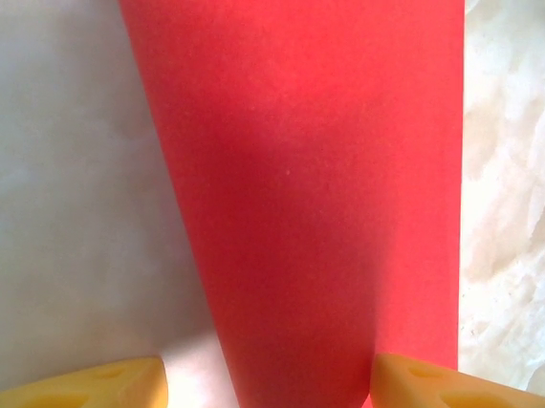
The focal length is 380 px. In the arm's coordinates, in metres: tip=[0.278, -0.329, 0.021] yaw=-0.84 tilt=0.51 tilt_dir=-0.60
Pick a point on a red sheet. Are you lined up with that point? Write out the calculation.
Red sheet: at (307, 117)
Going straight down, the gripper lands at: (255, 358)
Offset right in the picture ~ 0.014 m
Offset up in the picture ~ 0.060 m
Picture right, in the arm's axes = (cos(yaw), sin(yaw)) = (cos(-0.84), sin(-0.84)) = (0.667, -0.745)
Picture up, in the arm's axes = (-sin(yaw), cos(yaw)) = (0.745, 0.667)
Move = offset right * picture right + offset up * picture up = 0.014 * (0.667, -0.745) + 0.060 * (0.745, 0.667) = (0.054, 0.030) m
New position = tip + move = (0.278, -0.329) + (0.054, 0.030) = (0.332, -0.299) m
Distance to move = sqrt(0.054**2 + 0.030**2) = 0.062 m
Lined up (within 0.02 m)? 0.062 >= 0.02, so no
